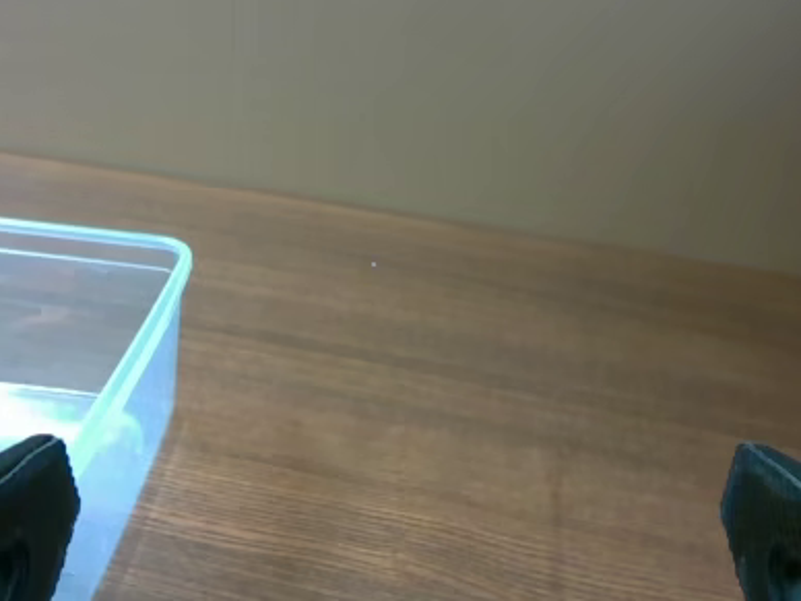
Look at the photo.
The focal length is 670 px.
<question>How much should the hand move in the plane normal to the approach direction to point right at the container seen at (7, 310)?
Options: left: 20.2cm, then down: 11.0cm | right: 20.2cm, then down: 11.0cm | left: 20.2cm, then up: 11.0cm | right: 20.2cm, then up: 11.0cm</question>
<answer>left: 20.2cm, then down: 11.0cm</answer>
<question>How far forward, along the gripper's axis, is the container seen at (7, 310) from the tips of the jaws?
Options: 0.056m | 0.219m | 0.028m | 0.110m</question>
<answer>0.219m</answer>
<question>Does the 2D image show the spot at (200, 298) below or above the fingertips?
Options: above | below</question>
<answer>above</answer>
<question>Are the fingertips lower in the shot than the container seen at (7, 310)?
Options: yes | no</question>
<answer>yes</answer>
